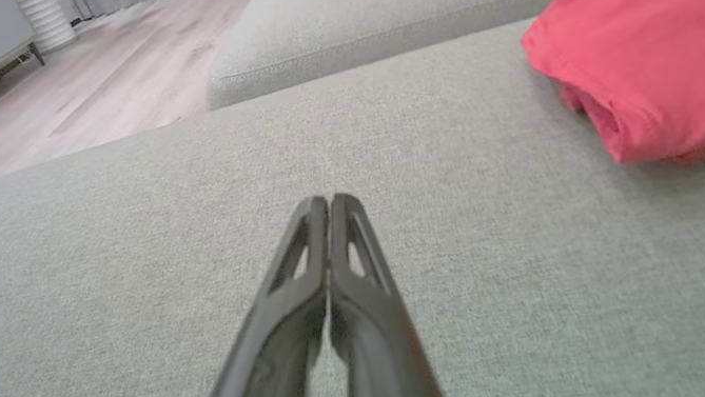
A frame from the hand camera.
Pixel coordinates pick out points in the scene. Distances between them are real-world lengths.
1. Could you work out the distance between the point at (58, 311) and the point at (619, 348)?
25.3 cm
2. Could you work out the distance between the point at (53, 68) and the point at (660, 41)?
304.6 cm
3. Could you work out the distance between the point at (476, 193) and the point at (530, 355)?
8.5 cm
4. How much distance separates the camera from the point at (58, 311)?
26.2 cm
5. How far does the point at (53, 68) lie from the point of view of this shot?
265.6 cm
